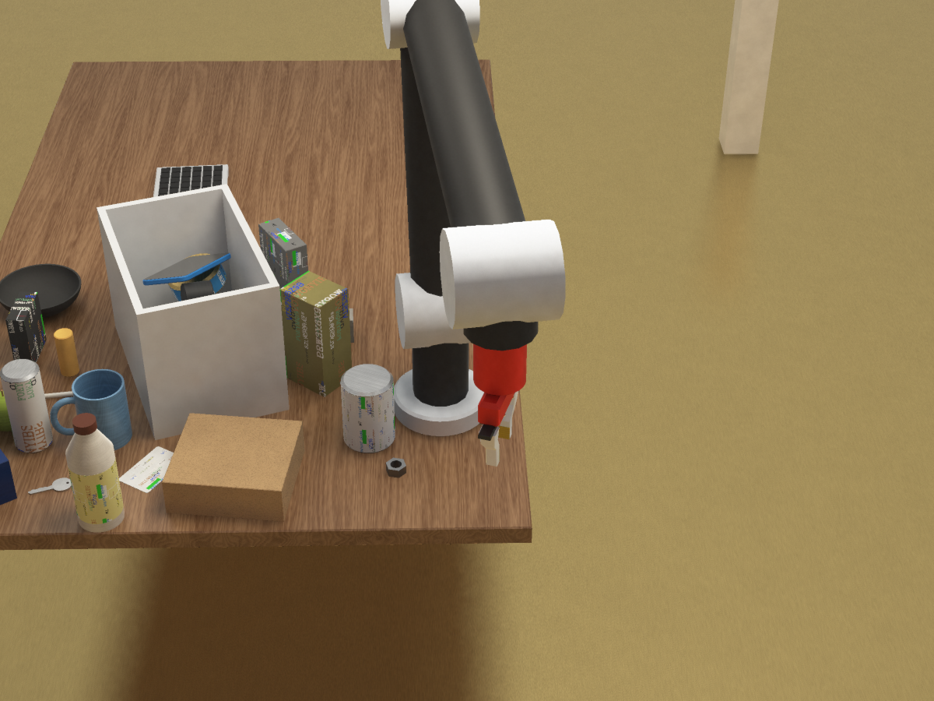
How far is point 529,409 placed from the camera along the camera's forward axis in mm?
3295

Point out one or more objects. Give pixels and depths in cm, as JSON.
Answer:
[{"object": "bottle", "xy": [94, 477], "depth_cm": 199.2}, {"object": "mug", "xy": [101, 403], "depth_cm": 213.0}]

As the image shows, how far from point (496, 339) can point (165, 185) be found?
1.307m

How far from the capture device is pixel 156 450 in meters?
2.184

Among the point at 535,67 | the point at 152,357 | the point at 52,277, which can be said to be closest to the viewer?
the point at 152,357

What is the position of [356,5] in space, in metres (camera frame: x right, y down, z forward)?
(-0.359, -1.125, 4.992)

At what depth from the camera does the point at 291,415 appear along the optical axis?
2252 mm

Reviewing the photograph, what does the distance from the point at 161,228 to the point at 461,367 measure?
530 mm

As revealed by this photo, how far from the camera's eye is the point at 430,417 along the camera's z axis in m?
2.196

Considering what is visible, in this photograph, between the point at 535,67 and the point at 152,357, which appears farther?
the point at 535,67

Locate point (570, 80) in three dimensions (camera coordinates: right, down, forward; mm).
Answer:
(310, -803, 4562)

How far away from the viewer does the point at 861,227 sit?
390.2cm

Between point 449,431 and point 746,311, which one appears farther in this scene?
point 746,311

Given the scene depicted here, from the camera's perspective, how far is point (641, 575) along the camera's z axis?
9.483 ft

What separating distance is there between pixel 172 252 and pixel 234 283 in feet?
0.358

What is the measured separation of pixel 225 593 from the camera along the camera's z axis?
9.339 feet

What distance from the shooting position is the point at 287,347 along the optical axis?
7.496 ft

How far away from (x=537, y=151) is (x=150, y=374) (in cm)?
224.6
